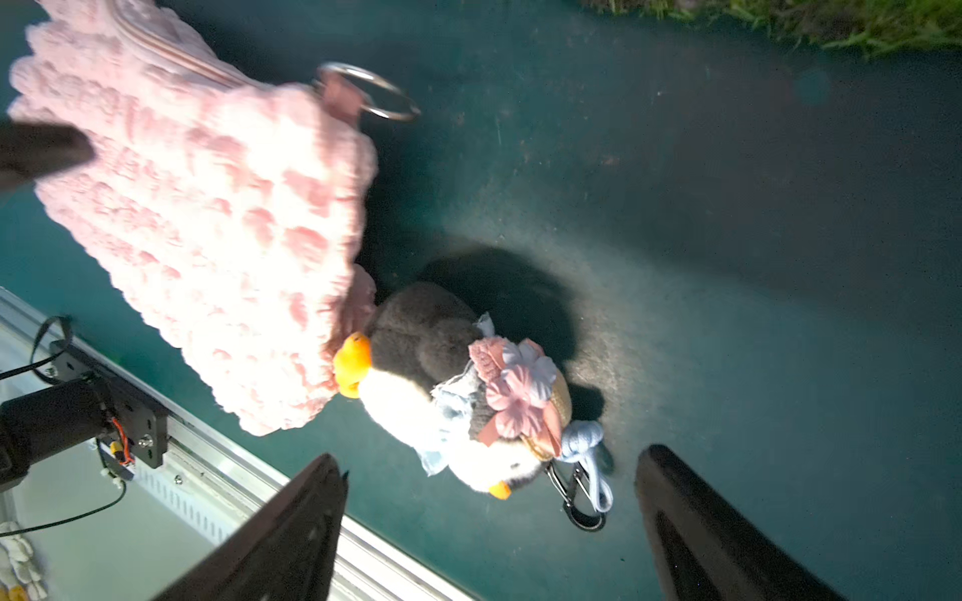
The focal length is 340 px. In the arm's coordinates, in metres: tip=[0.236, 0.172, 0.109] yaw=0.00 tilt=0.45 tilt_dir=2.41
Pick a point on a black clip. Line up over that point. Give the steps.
Black clip: at (586, 522)
Spot straight below the gripper: (534, 397)
Offset right in the picture: about 0.024 m
Offset up in the picture: about -0.096 m
Picture right, in the arm's axes = (cos(yaw), sin(yaw)) = (cos(0.00), sin(0.00)) = (1.000, 0.000)
Picture up, in the arm's axes = (-sin(yaw), cos(yaw)) = (0.000, 1.000)
Move = offset right * picture right + offset up * picture up = 0.024 * (1.000, 0.000) + (-0.096) * (0.000, 1.000) = (0.024, -0.096) m
Target = tip + move = (0.236, 0.172) + (0.024, -0.096) = (0.260, 0.076) m
Distance to move = sqrt(0.024^2 + (-0.096)^2) = 0.099 m
Lined up already (within 0.02 m)? 0.099 >= 0.02, so no
